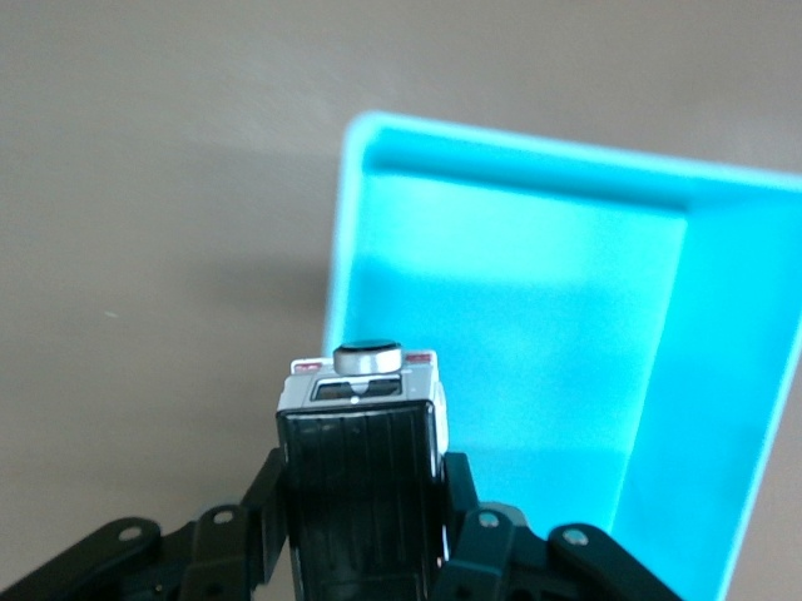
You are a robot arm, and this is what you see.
Lengthwise, the dark spare wheel comes in at around 21 millimeters.
Going straight from the toy seen at x=361, y=433 to the dark spare wheel seen at x=366, y=357 covers 26 millimeters.
The toy appears at a camera distance of 134 millimeters.
